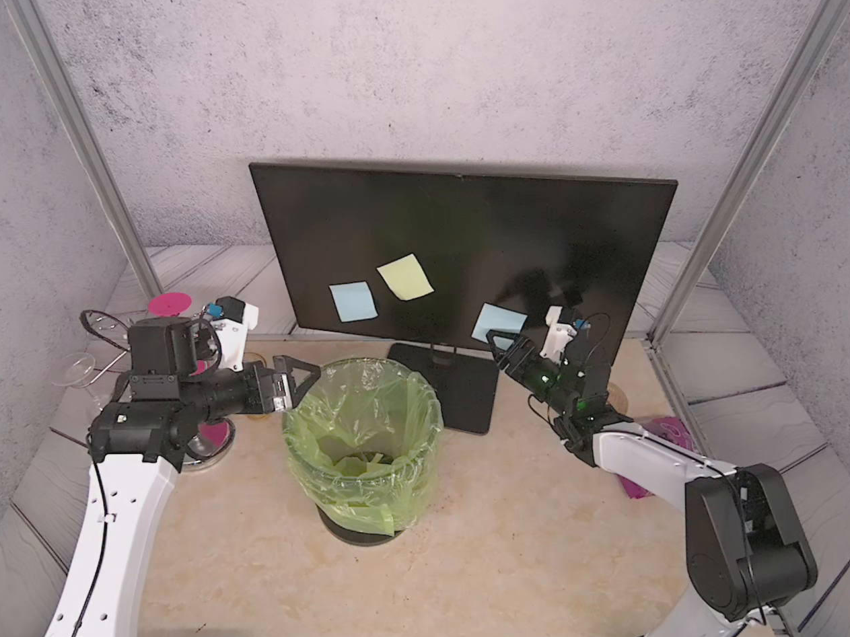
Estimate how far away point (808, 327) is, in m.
0.82
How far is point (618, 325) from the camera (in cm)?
83.0
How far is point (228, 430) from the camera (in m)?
1.04
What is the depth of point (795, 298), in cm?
85.4
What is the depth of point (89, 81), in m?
0.84
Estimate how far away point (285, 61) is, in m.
0.82
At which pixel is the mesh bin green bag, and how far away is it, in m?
(362, 433), 0.892 m
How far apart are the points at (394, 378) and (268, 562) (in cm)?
39.3
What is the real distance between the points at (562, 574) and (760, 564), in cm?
42.7
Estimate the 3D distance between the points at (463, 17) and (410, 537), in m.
0.85
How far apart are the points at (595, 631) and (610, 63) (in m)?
0.92
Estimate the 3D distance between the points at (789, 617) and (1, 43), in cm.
152.3
